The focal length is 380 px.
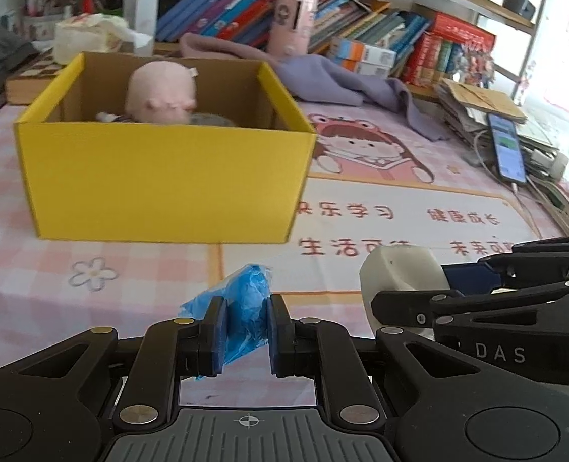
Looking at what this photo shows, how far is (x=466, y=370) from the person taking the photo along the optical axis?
0.07 metres

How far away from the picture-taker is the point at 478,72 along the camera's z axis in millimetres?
826

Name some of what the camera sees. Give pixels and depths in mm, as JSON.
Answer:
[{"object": "yellow box", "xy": [168, 177], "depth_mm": 285}]

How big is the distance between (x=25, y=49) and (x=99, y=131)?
0.58m

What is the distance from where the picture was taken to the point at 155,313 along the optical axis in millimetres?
271

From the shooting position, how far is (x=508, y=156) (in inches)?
24.92

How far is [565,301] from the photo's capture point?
0.10m

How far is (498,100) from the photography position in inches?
28.48

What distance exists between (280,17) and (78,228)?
60.6 cm

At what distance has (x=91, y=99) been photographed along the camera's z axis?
0.41 metres

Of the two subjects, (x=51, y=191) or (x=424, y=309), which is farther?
(x=51, y=191)

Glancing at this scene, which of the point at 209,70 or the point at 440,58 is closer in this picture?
the point at 209,70

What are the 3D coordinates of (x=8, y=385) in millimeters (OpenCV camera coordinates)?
(-55, 33, 56)

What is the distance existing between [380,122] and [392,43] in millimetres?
276

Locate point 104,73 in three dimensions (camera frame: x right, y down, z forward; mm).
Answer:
(-219, -194, 395)

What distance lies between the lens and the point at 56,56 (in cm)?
48.9

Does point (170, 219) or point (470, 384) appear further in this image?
point (170, 219)

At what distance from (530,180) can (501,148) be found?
0.296 feet
